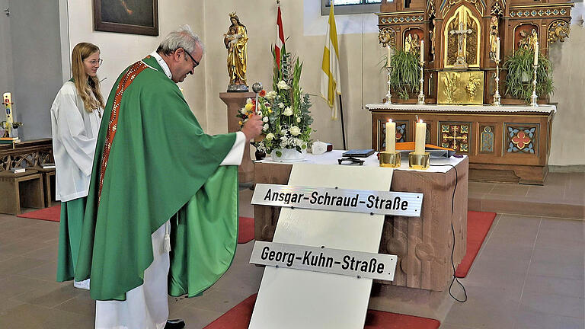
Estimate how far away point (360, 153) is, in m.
4.40
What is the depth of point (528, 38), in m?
8.04
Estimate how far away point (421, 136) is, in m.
3.87
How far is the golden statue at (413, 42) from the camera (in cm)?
857.0
